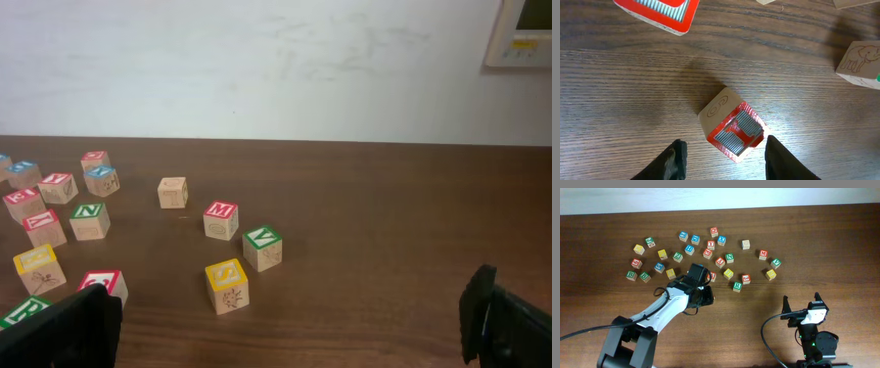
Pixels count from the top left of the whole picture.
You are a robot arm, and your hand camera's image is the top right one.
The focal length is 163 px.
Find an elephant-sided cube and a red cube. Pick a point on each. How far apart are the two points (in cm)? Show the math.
Elephant-sided cube: pixel (860, 63), depth ~ 12.6 cm
Red cube: pixel (657, 12), depth ~ 6.6 cm
Difference in the image plane ~ 13.6 cm
Depth difference = 12.6 - 6.6 = 6.0 cm
Distance = sqrt(difference in the image plane**2 + depth difference**2) = sqrt(13.6**2 + 6.0**2) = 14.9 cm
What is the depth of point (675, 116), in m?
0.112
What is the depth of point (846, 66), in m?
0.135
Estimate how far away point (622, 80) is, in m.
0.097
